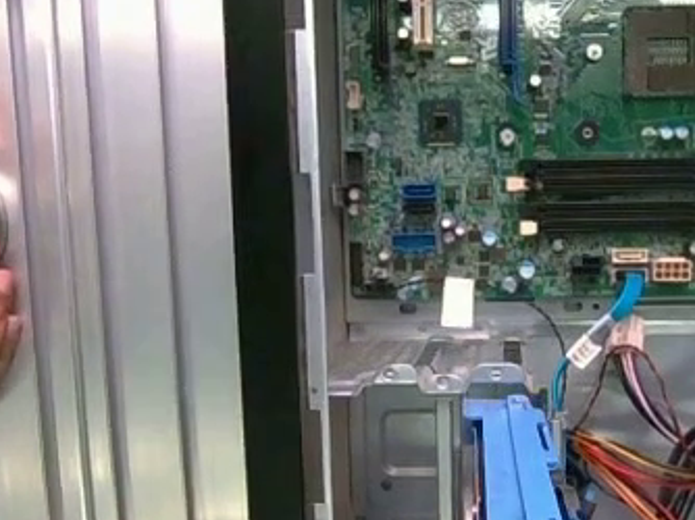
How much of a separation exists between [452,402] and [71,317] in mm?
266

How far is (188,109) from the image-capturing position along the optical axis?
1.480ft

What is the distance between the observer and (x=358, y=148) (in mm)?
415

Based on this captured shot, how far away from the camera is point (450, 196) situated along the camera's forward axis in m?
0.407

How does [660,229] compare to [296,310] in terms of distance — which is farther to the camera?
[660,229]

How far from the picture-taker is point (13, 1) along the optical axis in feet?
1.542

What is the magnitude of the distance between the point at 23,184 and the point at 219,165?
108mm

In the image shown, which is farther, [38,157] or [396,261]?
[38,157]

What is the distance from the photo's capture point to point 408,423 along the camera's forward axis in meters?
0.430

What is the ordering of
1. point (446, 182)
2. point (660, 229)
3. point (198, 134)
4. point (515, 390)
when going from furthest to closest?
point (198, 134), point (446, 182), point (660, 229), point (515, 390)

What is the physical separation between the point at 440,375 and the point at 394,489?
18.1cm

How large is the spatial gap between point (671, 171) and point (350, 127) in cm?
15.7

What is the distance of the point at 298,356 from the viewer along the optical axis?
0.264m

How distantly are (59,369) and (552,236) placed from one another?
0.276m

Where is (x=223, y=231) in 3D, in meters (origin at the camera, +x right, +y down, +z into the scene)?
(-0.063, -0.014, 0.449)

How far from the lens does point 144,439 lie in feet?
1.514

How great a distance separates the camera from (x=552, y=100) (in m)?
0.396

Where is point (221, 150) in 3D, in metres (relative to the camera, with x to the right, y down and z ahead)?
(-0.064, -0.056, 0.448)

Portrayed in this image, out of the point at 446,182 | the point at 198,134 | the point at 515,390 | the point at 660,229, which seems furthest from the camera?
the point at 198,134

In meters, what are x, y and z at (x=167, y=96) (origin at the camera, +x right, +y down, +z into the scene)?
(-0.092, -0.084, 0.453)

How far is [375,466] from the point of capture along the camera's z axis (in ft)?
1.422

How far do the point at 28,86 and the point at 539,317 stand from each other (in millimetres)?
295

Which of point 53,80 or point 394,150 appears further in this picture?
point 53,80
